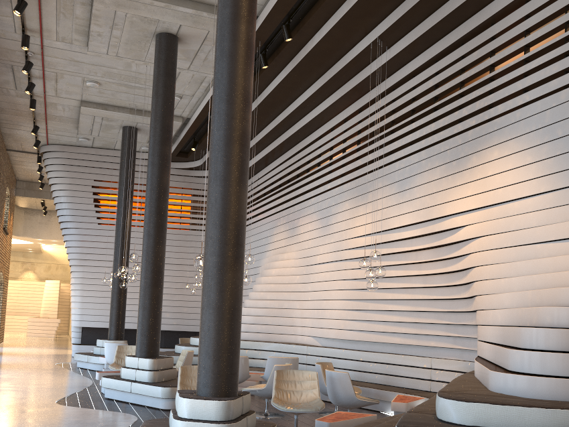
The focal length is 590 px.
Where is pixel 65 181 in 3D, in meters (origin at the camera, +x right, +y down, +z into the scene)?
(-6.38, -0.92, 17.34)

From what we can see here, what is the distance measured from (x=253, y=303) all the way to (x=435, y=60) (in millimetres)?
6619

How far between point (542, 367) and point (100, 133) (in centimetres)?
1350

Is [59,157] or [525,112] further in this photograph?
[59,157]

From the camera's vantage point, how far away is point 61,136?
16.5 m

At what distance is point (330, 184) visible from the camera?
11554mm

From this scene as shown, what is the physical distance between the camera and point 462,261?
779 centimetres

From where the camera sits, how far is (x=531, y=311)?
5.21 m

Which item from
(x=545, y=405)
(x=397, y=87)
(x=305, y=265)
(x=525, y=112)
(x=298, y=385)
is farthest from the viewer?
(x=305, y=265)

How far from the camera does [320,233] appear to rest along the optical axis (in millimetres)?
11744

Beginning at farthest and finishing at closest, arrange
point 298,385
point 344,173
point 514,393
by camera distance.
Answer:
point 344,173 > point 298,385 > point 514,393

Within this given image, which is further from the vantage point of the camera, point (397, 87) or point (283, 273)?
point (283, 273)

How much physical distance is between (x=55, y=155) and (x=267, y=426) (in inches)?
546

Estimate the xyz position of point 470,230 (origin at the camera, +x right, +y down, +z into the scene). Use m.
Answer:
(2.35, 0.22, 7.49)

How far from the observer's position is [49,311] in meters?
30.6

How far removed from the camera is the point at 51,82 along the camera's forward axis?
12734mm

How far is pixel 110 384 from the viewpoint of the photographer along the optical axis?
9158 mm

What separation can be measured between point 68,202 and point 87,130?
2.88m

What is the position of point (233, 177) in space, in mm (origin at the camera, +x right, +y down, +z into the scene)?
(-458, -315, 5362)

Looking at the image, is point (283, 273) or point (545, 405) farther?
point (283, 273)

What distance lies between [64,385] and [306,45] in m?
7.42

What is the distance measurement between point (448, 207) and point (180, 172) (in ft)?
37.6

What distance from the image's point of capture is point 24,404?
8.38 m
